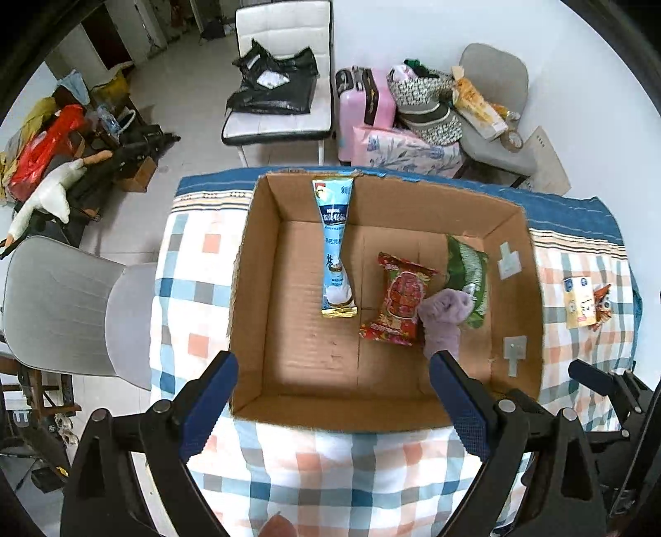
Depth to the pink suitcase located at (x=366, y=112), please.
Looks like 84 cm.

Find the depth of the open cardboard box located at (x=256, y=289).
It's about 27 cm away.

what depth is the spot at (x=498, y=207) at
27 cm or so.

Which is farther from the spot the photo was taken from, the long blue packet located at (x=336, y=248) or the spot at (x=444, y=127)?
The farther one is the spot at (x=444, y=127).

